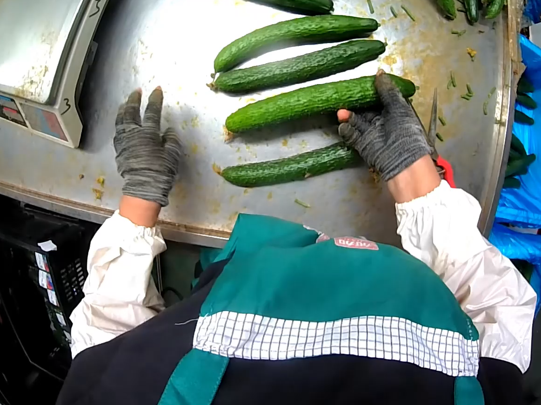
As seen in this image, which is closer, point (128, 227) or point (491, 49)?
point (128, 227)

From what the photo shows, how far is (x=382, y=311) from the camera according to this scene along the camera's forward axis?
185mm

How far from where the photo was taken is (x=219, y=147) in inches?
16.31

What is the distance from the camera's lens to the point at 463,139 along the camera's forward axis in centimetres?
39.0

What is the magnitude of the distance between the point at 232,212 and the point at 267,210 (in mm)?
53

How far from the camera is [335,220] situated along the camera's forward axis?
438mm

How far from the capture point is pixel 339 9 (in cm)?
34.9

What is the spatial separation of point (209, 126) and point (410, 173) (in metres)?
0.28

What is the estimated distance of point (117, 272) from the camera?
0.30 meters

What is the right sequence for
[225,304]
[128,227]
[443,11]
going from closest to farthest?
[225,304] < [128,227] < [443,11]

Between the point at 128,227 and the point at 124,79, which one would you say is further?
the point at 124,79

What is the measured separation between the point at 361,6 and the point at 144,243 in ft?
1.48

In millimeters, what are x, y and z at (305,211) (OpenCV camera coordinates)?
(53, 13, 433)

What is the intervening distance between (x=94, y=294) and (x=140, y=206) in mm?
121

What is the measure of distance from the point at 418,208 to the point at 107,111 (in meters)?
0.48

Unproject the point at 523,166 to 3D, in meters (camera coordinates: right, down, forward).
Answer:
(0.755, -0.090, 0.600)

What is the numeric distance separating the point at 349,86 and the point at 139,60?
1.074ft

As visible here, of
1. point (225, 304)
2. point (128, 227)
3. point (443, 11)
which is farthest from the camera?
point (443, 11)

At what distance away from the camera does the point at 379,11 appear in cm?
34.7

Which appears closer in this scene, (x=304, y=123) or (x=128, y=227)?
(x=128, y=227)

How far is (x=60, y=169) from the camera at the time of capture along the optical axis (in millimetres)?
434

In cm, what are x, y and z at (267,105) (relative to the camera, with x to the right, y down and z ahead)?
(-0.4, -11.3, 32.0)

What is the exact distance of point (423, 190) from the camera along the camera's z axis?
0.27 m
